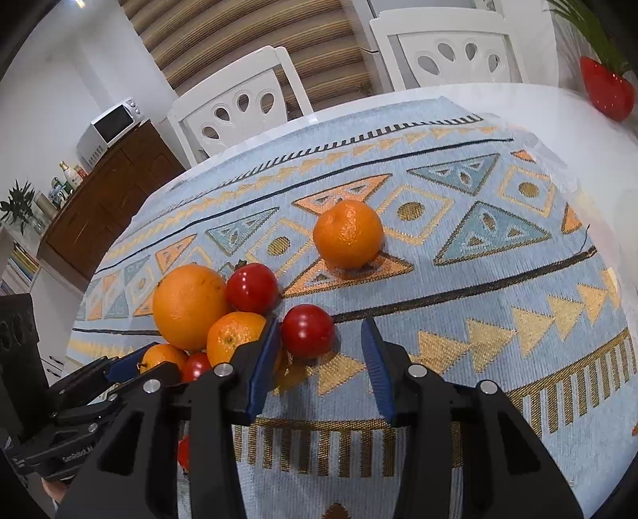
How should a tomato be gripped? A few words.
Gently, without squeezing
Can you tell how far the lone mandarin located at (347, 233) is from the camera, in cm? Use a full sentence.
The lone mandarin located at (347, 233) appears at a camera distance of 13.4 cm.
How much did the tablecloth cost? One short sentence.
The photo can't tell me its price.
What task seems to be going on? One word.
Sorting
